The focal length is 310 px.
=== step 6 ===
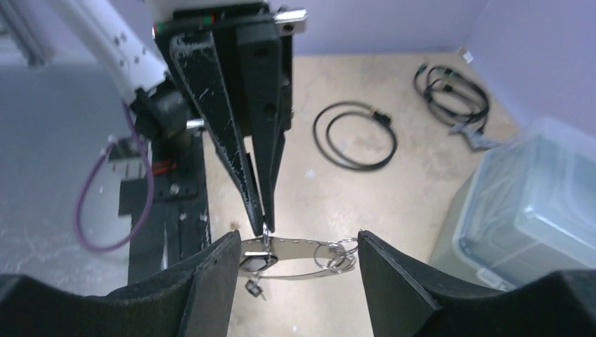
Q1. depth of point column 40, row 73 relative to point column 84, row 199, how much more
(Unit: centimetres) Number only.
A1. 12.7

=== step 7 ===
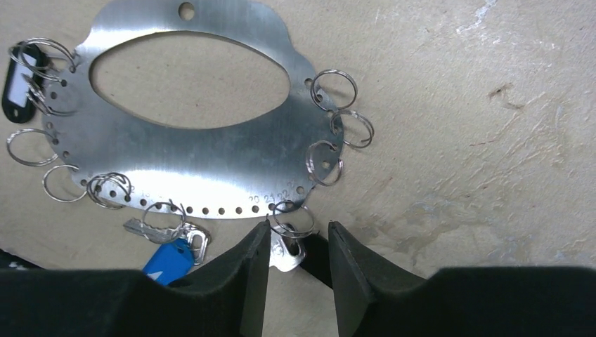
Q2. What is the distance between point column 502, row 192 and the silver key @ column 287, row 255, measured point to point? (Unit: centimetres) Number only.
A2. 11.7

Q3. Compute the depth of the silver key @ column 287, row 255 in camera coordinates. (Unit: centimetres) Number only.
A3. 17.1

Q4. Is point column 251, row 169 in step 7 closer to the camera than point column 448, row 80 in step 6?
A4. yes

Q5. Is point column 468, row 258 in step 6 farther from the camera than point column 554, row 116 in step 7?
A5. yes

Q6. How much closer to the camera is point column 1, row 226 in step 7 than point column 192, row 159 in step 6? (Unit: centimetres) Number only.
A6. 32.9

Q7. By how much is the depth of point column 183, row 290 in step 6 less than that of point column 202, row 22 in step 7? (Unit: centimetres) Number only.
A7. 8.7

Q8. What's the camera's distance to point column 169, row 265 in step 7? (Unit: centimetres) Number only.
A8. 17.7

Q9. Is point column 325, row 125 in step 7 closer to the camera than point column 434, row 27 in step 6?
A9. yes

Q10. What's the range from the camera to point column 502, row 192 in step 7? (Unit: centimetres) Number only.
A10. 15.3

